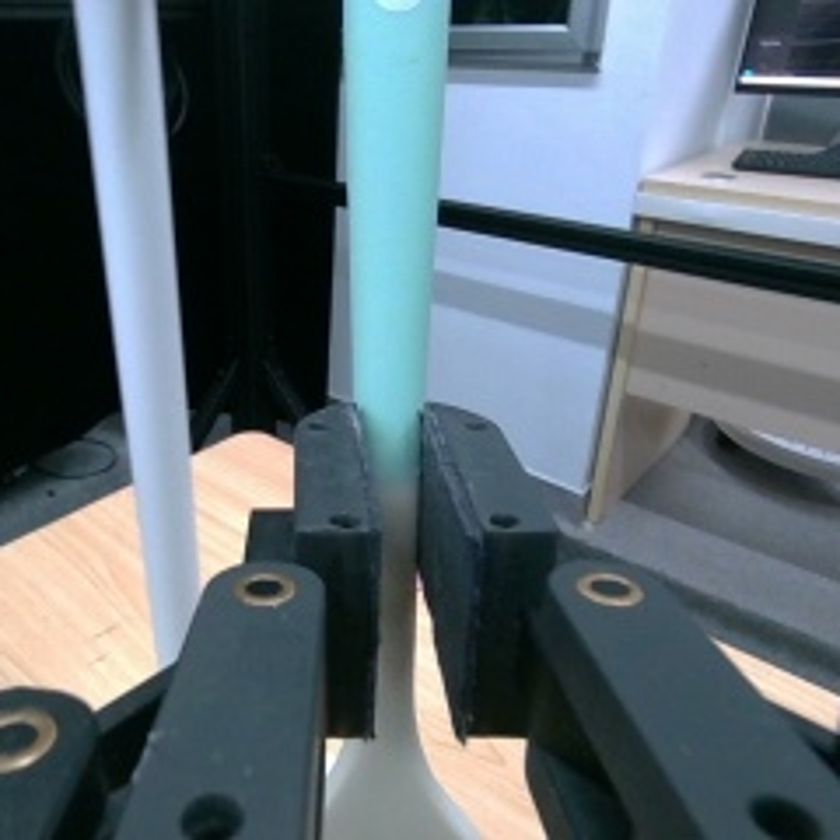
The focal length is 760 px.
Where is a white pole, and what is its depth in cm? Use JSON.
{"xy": [141, 285], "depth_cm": 20.6}
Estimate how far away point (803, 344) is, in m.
1.246
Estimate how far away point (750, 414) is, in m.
1.346
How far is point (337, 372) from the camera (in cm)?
191.0
